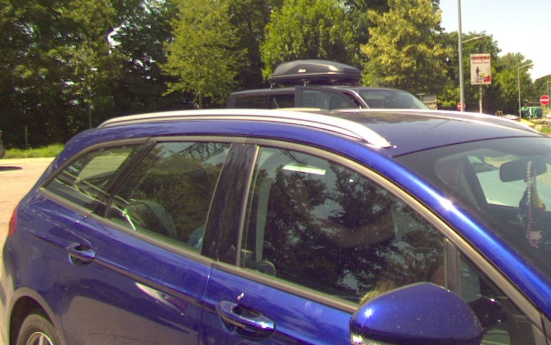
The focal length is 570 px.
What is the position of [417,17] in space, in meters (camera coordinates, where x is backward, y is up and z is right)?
(-22.89, 6.31, 5.97)

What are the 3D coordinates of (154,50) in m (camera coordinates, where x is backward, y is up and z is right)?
(-37.99, 7.69, -7.60)

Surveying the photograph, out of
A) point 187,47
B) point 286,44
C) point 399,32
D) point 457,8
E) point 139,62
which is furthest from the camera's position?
point 139,62

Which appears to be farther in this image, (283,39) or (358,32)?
(358,32)

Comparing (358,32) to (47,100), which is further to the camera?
(358,32)

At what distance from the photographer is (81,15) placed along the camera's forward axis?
2743 centimetres

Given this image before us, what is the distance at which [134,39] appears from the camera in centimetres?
3963

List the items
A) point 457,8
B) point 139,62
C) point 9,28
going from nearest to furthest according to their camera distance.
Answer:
point 457,8 → point 9,28 → point 139,62

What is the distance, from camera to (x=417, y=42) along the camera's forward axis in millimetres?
23263

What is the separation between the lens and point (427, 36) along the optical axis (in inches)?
912

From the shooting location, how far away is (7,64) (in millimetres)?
26863

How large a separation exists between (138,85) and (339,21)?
13.7m

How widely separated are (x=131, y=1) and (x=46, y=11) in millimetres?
14779

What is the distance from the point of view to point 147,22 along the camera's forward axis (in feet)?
132

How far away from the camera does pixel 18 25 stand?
28.5 metres

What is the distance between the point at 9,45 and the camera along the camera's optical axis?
2807 centimetres

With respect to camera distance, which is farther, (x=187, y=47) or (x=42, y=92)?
(x=187, y=47)

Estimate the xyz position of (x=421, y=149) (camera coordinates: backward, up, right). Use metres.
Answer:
(-2.47, 0.10, 0.65)

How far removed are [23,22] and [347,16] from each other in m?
45.8

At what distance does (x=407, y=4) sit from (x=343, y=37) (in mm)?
12710

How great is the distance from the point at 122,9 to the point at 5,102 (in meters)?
10.2

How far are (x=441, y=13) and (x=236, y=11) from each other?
86.2ft

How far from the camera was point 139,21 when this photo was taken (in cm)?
4015
